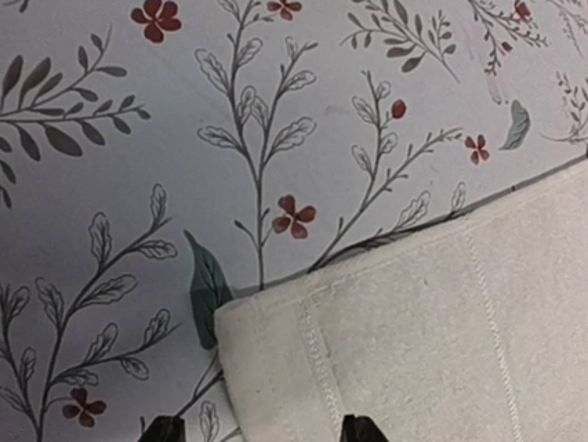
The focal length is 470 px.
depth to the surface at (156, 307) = 0.132 m
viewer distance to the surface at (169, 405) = 0.130 m
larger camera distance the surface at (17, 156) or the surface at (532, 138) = the surface at (532, 138)
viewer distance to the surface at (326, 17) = 0.161 m
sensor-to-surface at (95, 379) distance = 0.123 m
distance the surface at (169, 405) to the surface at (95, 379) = 0.023 m
